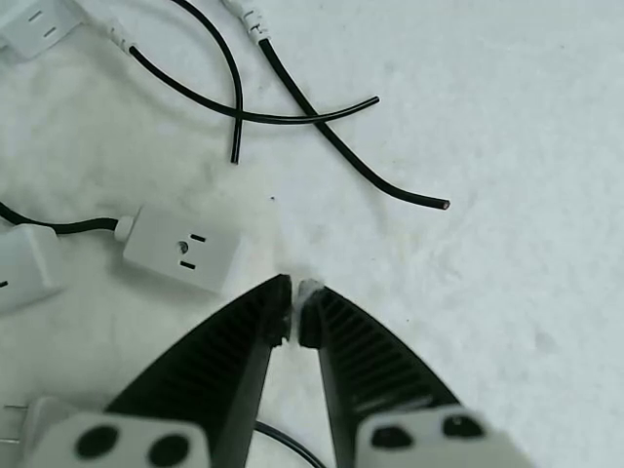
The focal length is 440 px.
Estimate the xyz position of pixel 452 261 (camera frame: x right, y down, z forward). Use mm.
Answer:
(62, 13, 206)

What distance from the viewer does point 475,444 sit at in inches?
2.92

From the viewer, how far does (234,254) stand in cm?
18.2

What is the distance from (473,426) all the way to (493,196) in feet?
0.508

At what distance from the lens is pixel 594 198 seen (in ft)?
0.705

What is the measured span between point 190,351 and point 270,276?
0.101 m

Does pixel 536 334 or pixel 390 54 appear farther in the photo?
pixel 390 54

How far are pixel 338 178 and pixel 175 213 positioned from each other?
0.076m

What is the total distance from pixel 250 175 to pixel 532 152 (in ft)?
0.456

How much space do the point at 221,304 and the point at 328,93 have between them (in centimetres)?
11.4

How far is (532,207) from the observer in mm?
213

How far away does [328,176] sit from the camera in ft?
0.691

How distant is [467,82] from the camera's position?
222 millimetres

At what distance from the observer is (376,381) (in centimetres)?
9.5

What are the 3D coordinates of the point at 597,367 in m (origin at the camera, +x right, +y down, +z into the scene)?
(0.126, 0.061, 0.201)

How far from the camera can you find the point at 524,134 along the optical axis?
0.219m

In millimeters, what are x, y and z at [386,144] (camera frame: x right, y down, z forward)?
(32, -44, 215)

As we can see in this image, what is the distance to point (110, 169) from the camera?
0.678 feet

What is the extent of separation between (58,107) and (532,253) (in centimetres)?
23.6

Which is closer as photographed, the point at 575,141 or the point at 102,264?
the point at 102,264
